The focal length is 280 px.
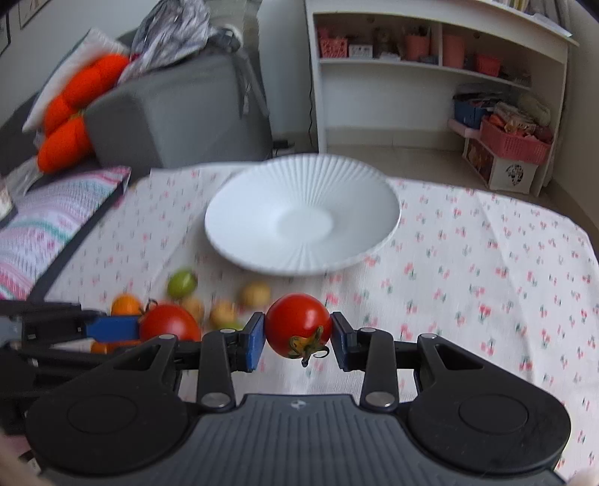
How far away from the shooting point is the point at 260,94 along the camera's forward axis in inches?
30.12

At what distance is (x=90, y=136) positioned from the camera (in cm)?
43.4

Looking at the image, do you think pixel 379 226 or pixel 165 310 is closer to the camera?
pixel 165 310

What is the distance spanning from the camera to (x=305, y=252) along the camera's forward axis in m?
0.275

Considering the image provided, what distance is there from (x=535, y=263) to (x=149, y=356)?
0.373 metres

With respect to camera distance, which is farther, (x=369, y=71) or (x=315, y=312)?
(x=369, y=71)

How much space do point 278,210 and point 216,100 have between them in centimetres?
49.7

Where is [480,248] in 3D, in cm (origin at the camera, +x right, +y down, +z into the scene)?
(21.3, -0.7, 27.4)

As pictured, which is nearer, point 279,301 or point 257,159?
point 279,301

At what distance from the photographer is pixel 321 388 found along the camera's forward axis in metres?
0.195

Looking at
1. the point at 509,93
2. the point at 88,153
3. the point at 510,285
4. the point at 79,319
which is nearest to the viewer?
the point at 79,319

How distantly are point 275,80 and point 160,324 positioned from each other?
121.5cm

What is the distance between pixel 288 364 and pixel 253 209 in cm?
19.1

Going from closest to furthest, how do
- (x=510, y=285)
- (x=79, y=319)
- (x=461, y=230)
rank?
(x=79, y=319), (x=510, y=285), (x=461, y=230)

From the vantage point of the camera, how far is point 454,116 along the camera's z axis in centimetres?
107.7

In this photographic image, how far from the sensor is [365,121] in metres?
1.198

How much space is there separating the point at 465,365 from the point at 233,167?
465 millimetres

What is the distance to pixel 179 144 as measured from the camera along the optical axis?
1.687 feet

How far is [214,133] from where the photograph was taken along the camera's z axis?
0.655m

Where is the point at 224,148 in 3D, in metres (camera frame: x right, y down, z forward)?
(-0.206, -0.297, 0.724)

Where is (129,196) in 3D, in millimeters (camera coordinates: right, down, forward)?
(-320, -111, 453)

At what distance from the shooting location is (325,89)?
1110mm

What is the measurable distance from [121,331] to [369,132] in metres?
1.329
